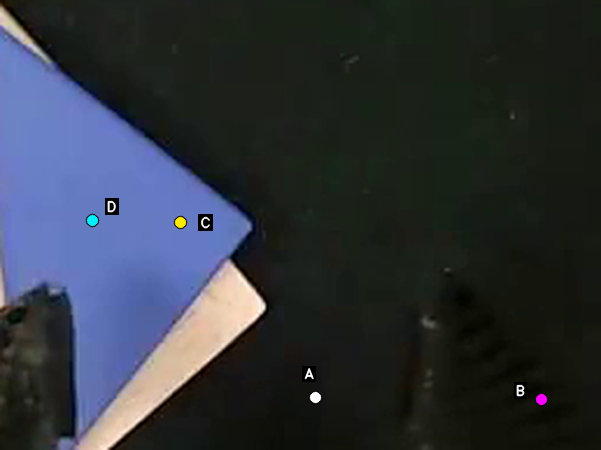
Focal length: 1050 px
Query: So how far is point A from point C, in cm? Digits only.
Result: 4.1
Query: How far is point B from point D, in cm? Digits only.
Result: 6.7
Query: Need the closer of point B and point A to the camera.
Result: point B
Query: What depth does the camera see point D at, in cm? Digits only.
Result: 14.8
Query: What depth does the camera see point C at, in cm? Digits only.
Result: 15.2
